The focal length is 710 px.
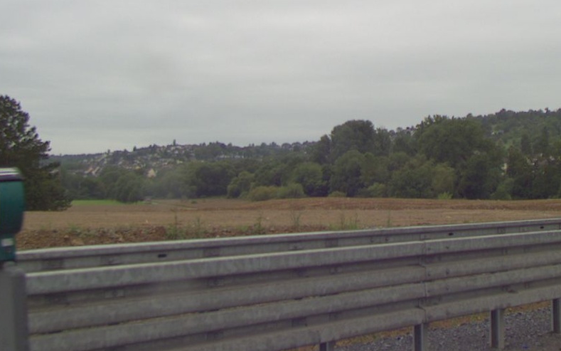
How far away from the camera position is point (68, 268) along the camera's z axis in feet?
36.3

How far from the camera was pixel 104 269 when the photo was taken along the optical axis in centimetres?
1129

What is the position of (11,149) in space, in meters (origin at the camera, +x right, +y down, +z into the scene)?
(-28.35, -2.61, 76.36)

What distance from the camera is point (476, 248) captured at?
596cm

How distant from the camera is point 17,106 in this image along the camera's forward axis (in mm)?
79345

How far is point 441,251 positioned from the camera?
18.6 ft

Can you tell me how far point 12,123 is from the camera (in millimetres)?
78273

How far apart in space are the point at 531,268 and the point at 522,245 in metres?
0.21

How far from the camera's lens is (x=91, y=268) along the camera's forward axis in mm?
11285

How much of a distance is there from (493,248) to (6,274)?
7427 millimetres

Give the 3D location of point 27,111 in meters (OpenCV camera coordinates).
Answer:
(-27.86, -6.82, 79.48)

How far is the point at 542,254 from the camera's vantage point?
251 inches

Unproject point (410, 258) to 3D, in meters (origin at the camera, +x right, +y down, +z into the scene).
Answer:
(1.03, 0.63, 5.50)

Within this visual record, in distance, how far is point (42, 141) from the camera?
7930 centimetres
